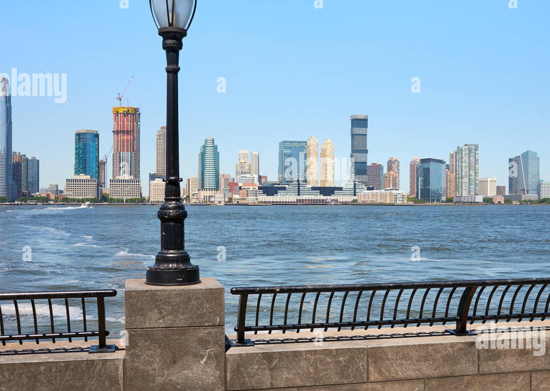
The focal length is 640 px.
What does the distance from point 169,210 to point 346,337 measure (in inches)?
94.3

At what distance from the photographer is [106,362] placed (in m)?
6.33

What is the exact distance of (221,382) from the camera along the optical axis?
6.46 meters

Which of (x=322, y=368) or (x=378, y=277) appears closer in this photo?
(x=322, y=368)

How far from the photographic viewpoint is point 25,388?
20.4ft

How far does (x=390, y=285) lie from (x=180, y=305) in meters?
2.34

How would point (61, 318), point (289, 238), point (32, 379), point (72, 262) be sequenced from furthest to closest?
point (289, 238), point (72, 262), point (61, 318), point (32, 379)

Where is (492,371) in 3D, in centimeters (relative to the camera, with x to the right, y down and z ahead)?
(242, 196, 690)

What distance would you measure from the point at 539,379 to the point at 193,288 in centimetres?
401

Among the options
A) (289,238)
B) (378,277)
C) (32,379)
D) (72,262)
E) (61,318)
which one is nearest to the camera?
(32,379)

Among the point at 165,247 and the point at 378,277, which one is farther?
the point at 378,277

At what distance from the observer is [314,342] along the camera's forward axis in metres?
6.97

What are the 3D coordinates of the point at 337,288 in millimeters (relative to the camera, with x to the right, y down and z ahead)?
(687, 1022, 6958)

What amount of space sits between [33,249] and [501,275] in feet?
125

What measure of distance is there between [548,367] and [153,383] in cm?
432

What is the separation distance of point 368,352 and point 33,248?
5420cm

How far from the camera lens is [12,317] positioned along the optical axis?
71.3ft

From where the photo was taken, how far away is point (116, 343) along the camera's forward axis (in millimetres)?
6897

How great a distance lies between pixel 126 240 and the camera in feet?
233

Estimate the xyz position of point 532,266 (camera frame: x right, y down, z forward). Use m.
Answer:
(17.67, 4.86, 42.52)

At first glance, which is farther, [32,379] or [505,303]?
[505,303]

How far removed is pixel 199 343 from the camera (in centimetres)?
638

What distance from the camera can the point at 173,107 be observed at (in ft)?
22.5
